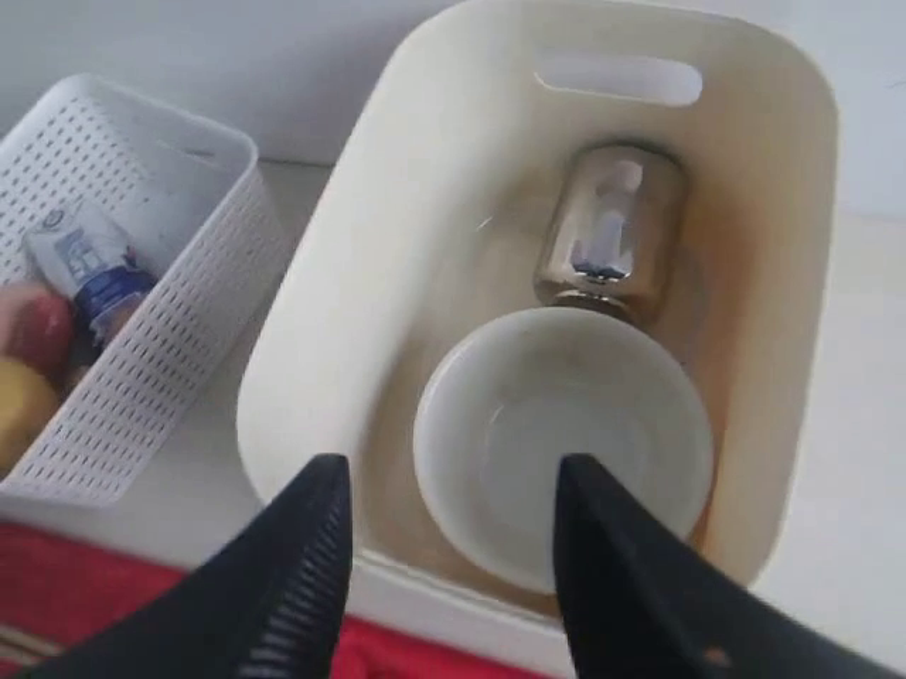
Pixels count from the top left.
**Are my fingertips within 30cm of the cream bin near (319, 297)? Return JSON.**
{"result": true}

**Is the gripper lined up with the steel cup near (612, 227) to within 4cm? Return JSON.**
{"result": false}

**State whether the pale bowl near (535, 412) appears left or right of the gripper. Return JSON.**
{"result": "right"}

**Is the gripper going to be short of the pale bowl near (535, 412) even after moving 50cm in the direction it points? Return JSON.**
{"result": false}

